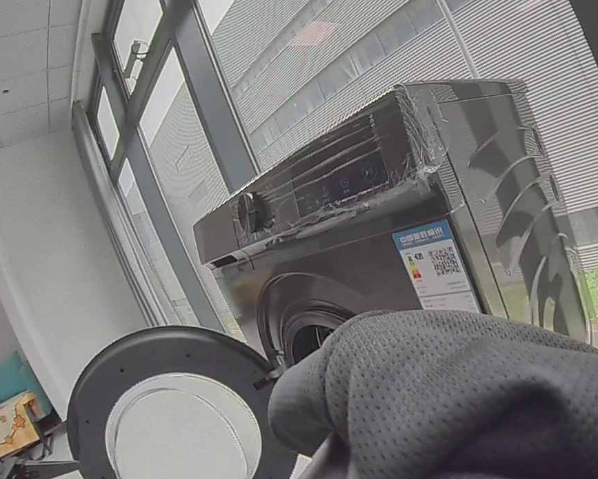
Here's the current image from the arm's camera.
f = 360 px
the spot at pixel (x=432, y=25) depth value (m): 0.817
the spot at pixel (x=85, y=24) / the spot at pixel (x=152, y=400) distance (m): 3.200
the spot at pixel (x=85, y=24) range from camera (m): 2.568
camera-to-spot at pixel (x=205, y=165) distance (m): 2.072
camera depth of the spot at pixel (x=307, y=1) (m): 1.125
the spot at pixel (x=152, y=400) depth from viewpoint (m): 0.640
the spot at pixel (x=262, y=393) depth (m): 0.678
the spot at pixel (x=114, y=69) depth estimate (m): 2.820
